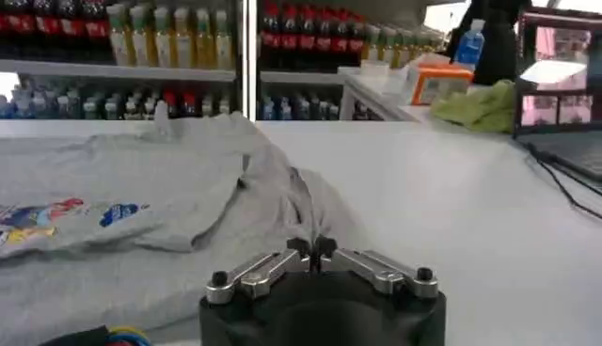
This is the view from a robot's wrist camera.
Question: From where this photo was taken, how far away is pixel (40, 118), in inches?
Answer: 45 inches

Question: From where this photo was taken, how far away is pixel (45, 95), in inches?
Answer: 46 inches

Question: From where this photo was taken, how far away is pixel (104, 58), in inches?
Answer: 44 inches

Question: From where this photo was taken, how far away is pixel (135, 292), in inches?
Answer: 9 inches

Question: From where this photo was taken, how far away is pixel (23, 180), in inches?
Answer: 14 inches

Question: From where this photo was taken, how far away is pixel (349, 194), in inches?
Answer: 15 inches

